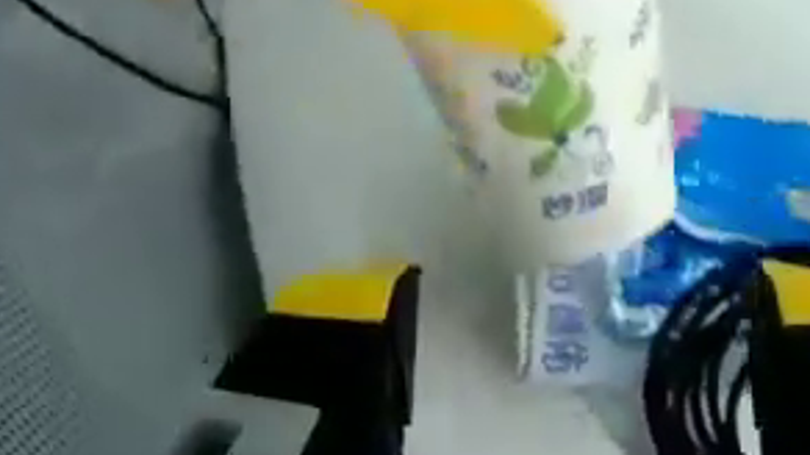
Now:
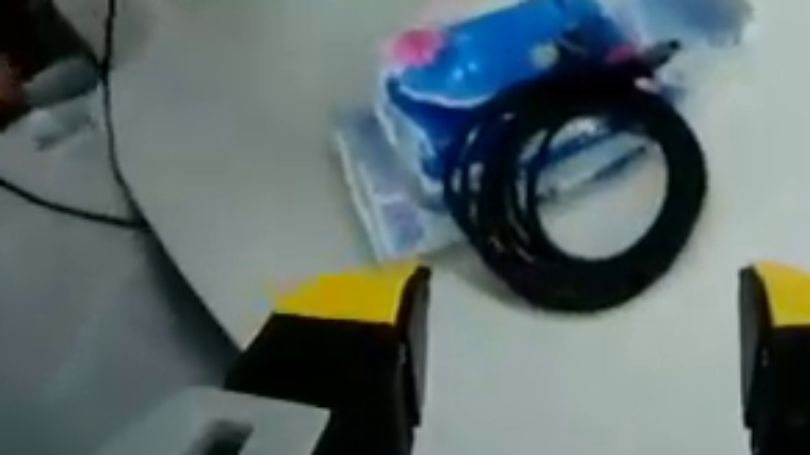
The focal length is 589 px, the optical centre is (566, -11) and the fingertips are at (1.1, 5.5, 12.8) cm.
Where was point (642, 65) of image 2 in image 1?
out of view
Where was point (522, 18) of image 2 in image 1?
[781, 144]
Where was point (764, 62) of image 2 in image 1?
out of view
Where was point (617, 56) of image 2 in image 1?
out of view
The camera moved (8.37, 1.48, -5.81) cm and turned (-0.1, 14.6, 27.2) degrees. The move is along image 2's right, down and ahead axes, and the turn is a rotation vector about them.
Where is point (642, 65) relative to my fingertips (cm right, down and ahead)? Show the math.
Match in image 1: out of view, so can't triangulate
Depth ≈ 25.6 cm
Right of the camera = (x - centre x) × depth / focal length = (642 - 566) × 25.6 / 589 = 3.3 cm
Down from the camera = (y - centre y) × depth / focal length = (65 - (-11)) × 25.6 / 589 = 3.3 cm
From the fingertips = (right, down, depth) - fingertips = (3.3, 3.3, 25.6) - (1.1, 5.5, 12.8) = (2.2, -2.2, 12.8) cm
Between the fingers? no
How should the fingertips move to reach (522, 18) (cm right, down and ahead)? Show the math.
Match in image 1: (781, 144)
Lens distortion: too large to triangulate
Depth ≈ 32.5 cm
Right of the camera = (x - centre x) × depth / focal length = (522 - 566) × 32.5 / 589 = -2.4 cm
Down from the camera = (y - centre y) × depth / focal length = (18 - (-11)) × 32.5 / 589 = 1.6 cm
From the fingertips = (right, down, depth) - fingertips = (-2.4, 1.6, 32.5) - (1.1, 5.5, 12.8) = (-3.5, -3.9, 19.7) cm
Between the fingers? no
